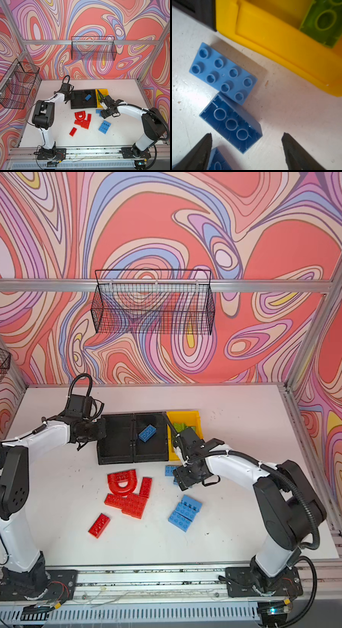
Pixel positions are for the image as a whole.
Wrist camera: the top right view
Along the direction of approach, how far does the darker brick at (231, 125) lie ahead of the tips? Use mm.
Something like 15 millimeters.
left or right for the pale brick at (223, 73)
Easy: left.
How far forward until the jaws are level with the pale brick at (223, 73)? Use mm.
Looks like 28 millimeters.
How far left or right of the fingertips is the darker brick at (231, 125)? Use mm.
Best guess: 17 millimeters left.
